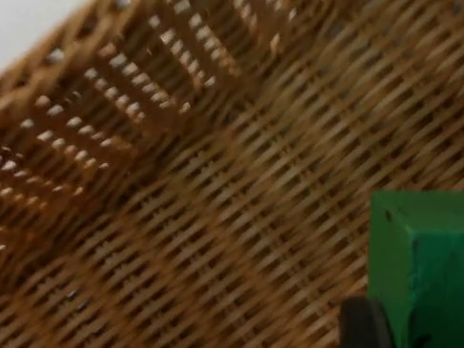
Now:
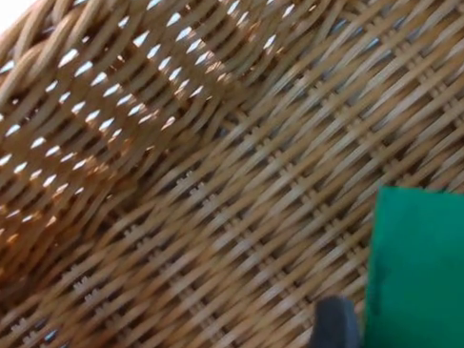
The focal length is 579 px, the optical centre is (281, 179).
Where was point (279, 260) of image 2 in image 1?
[278, 230]
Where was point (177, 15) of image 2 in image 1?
[199, 19]
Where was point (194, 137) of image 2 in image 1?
[206, 122]
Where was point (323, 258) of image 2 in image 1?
[317, 229]
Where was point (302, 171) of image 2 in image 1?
[300, 153]
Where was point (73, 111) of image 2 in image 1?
[107, 96]
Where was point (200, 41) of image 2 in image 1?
[217, 40]
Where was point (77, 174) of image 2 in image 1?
[104, 151]
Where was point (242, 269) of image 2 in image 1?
[245, 237]
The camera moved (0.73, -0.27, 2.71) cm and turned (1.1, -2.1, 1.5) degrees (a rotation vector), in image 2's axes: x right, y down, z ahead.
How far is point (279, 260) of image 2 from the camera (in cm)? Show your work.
Match in image 1: (278, 230)
Lens distortion: small
With the camera's turn undone = (278, 230) rotated by (-1.1, 2.1, -1.5) degrees = (301, 241)
Parallax in x = 301 − 279 = 22 px
Pixels from centre = 301 − 281 = 20 px
Depth = (focal length × move right − pixels from centre × move ahead) / parallax = (579 × 0.73 − 20 × 2.71) / 22 = (422.67 − 54.2) / 22 = 368.47 / 22 = 16.7 cm
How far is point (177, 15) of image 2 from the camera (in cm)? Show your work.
Match in image 1: (199, 19)
Lens distortion: small
With the camera's turn undone = (199, 19) rotated by (-1.1, 2.1, -1.5) degrees = (217, 34)
Parallax in x = 217 − 177 = 40 px
Pixels from centre = 217 − 281 = -64 px
Depth = (focal length × move right − pixels from centre × move ahead) / parallax = (579 × 0.73 − (-64) × 2.71) / 40 = (422.67 − (-173.44)) / 40 = 596.11 / 40 = 14.9 cm
